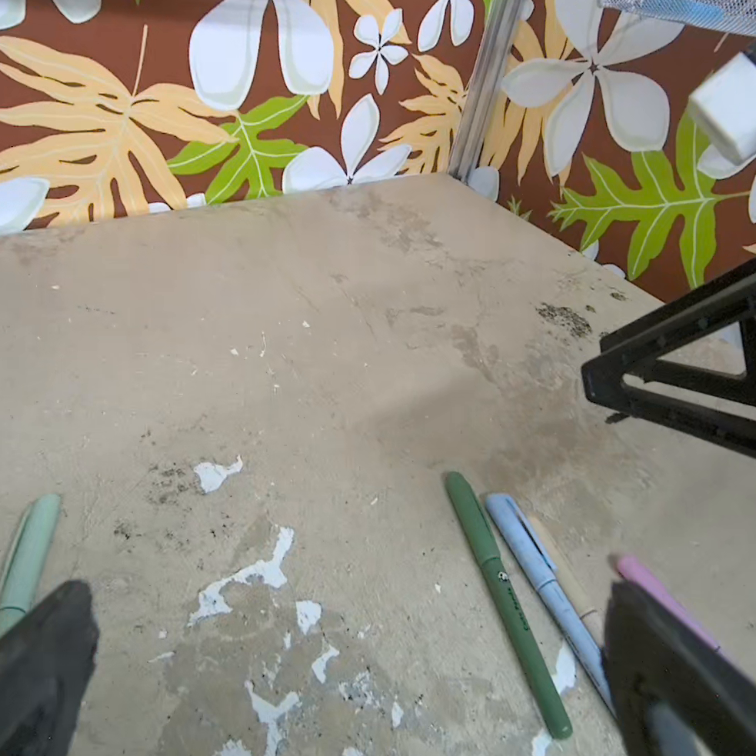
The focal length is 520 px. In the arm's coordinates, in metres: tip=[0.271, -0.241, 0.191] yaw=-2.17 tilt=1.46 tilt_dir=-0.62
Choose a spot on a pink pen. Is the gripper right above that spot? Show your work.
Pink pen: at (631, 567)
Going straight down, the gripper lands: below the picture
Error right in the picture ≈ 0.206 m
Error up in the picture ≈ 0.136 m
Picture right, in the arm's axes = (cos(yaw), sin(yaw)) = (cos(-2.17), sin(-2.17)) = (-0.564, -0.826)
Picture up, in the arm's axes = (-sin(yaw), cos(yaw)) = (0.826, -0.564)
Move = error right * picture right + error up * picture up = 0.206 * (-0.564, -0.826) + 0.136 * (0.826, -0.564) = (-0.004, -0.247) m
New position = tip + move = (0.271, -0.241) + (-0.004, -0.247) = (0.267, -0.488) m
Length of the move = sqrt((-0.004)^2 + (-0.247)^2) = 0.247 m
Lined up (within 0.02 m)? 0.247 >= 0.02, so no
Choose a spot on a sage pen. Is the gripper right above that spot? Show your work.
Sage pen: at (467, 507)
Going straight down, the gripper lands: below the picture
Error right in the picture ≈ 0.105 m
Error up in the picture ≈ 0.160 m
Picture right, in the arm's axes = (cos(yaw), sin(yaw)) = (cos(-2.17), sin(-2.17)) = (-0.564, -0.826)
Picture up, in the arm's axes = (-sin(yaw), cos(yaw)) = (0.826, -0.564)
Move = error right * picture right + error up * picture up = 0.105 * (-0.564, -0.826) + 0.160 * (0.826, -0.564) = (0.073, -0.177) m
New position = tip + move = (0.271, -0.241) + (0.073, -0.177) = (0.344, -0.418) m
Length of the move = sqrt(0.073^2 + (-0.177)^2) = 0.191 m
Lined up (within 0.02 m)? 0.191 >= 0.02, so no
